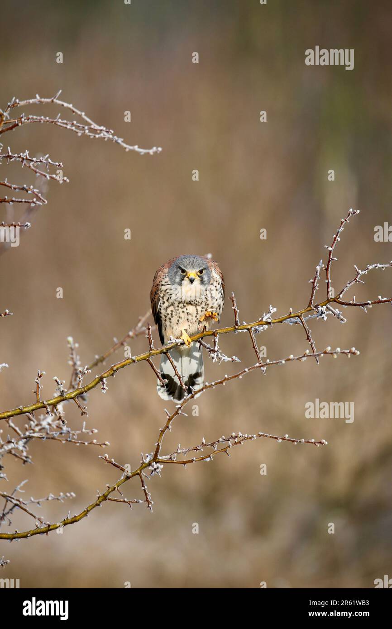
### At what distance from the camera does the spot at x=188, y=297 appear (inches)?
About 56.8 inches

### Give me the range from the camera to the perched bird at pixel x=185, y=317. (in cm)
About 146.5 centimeters

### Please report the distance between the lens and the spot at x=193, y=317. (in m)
About 1.461 meters

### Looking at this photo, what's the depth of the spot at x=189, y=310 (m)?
About 1.454 meters

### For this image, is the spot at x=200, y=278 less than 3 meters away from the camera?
Yes

